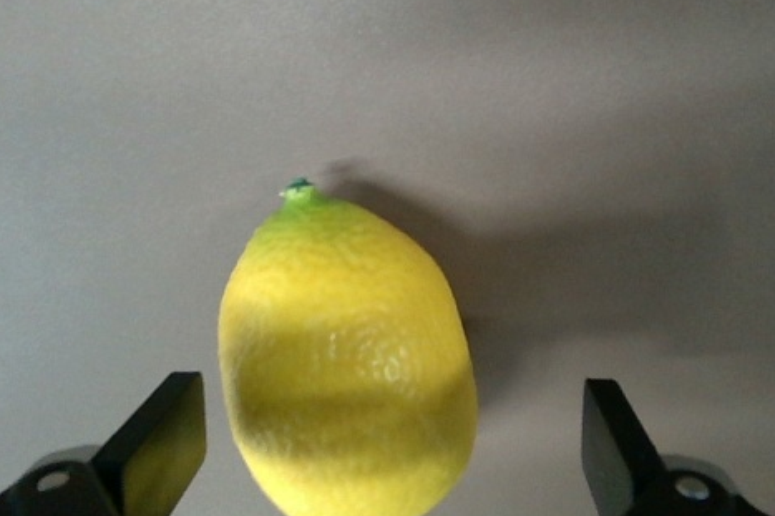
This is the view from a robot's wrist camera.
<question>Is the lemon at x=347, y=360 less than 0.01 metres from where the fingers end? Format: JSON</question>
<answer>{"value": false}</answer>
